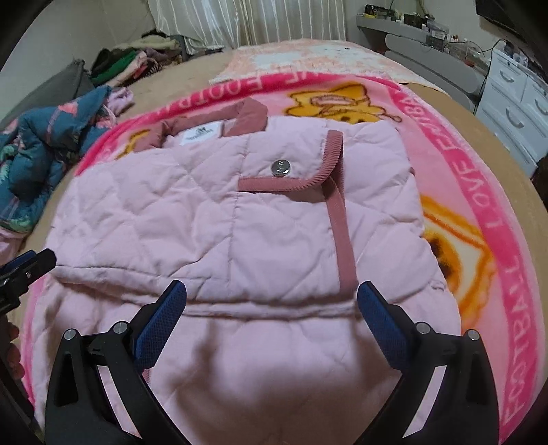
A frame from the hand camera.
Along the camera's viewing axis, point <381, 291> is 124 mm out.
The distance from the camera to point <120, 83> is 1125 mm.
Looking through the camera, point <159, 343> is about 73 mm away.
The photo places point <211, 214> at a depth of 147 mm.
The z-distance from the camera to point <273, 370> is 117 mm.
